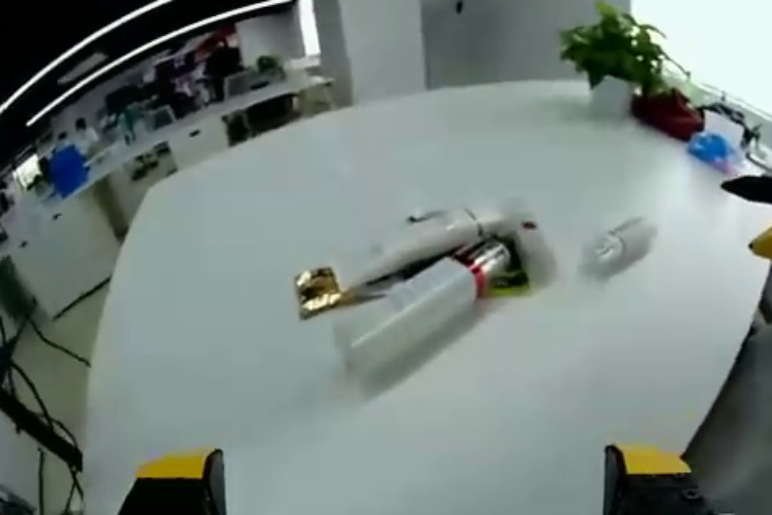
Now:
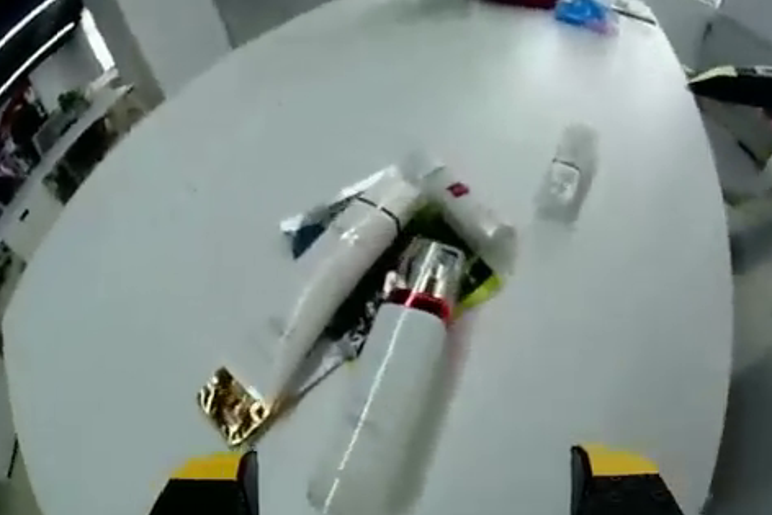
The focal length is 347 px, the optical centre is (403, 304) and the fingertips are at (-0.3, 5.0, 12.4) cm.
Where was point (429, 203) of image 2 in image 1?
[508, 228]
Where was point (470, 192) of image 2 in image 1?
[536, 228]
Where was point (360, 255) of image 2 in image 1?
[447, 239]
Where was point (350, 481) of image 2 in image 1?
[368, 343]
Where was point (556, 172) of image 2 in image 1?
[609, 241]
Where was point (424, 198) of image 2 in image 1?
[505, 223]
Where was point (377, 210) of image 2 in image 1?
[471, 219]
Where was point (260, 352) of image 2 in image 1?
[357, 261]
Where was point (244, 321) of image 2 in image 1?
[354, 250]
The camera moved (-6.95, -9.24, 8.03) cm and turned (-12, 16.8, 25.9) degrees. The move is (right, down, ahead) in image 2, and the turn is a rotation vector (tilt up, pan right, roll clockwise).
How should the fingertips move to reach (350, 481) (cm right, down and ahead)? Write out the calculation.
Match in image 1: (368, 343)
Lens distortion: too large to triangulate
Depth ≈ 17.0 cm
Right of the camera ≈ -2.9 cm
Down from the camera ≈ 9.7 cm
Offset = (right, down, depth) - fingertips = (-2.9, 9.7, 17.0) - (-0.3, 5.0, 12.4) = (-2.6, 4.7, 4.6) cm
Would closing now pinch that exact spot? no
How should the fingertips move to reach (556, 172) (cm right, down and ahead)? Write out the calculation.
Match in image 1: (609, 241)
Lens distortion: noticeable, but triangulation still works here
Corrected for the turn = (609, 241) rotated by (12, -16.8, -25.9) degrees = (442, 113)
Parallax in x = 442 - 556 = -114 px
Pixels from centre = 442 - 403 = 39 px
Depth = (focal length * move right - pixels from centre * move ahead) / parallax = (347 * (-6.95) - 39 * 8.03) / (-114) = (-2411.65 - 313.17) / (-114) = -2724.82 / (-114) = 23.9 cm
Right of the camera ≈ 12.0 cm
Down from the camera ≈ -10.3 cm
Offset = (right, down, depth) - fingertips = (12.0, -10.3, 23.9) - (-0.3, 5.0, 12.4) = (12.3, -15.3, 11.5) cm
Would closing now pinch that exact spot? no
